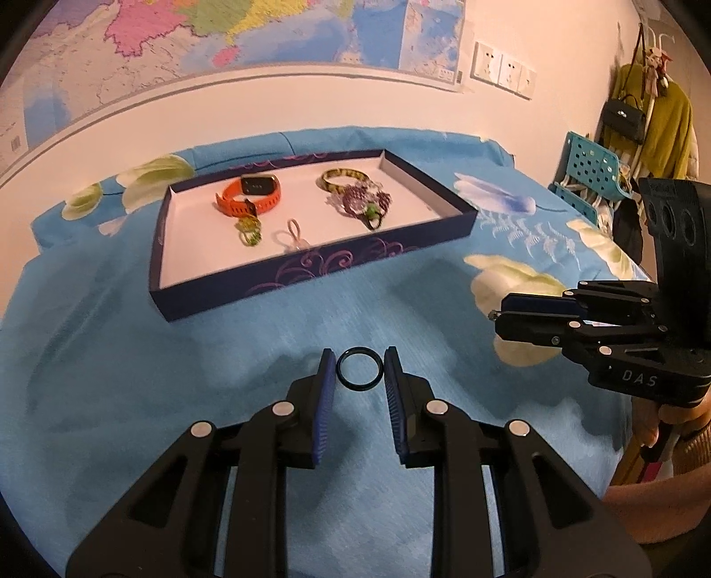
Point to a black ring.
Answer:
[359, 369]

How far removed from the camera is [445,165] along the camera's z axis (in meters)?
0.430

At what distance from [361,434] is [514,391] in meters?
0.106

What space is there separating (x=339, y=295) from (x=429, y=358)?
0.078 meters

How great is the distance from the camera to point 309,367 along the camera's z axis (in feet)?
0.514

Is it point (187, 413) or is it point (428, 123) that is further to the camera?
point (428, 123)

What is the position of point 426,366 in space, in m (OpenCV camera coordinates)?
(0.044, 0.050, 0.165)

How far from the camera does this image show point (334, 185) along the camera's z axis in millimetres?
303

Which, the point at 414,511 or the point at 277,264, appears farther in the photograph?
the point at 277,264

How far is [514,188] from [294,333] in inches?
17.87

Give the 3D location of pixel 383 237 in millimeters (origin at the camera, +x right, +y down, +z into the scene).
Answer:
(21, -39, 214)

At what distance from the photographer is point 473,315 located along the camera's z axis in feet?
0.650

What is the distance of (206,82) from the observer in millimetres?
252

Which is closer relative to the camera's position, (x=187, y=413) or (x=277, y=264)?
(x=187, y=413)

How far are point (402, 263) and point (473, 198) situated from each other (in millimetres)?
194

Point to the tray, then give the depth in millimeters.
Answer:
[311, 271], 203 millimeters

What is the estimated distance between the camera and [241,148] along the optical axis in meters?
0.333

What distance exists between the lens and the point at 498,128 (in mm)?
531

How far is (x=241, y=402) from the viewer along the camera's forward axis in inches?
5.31
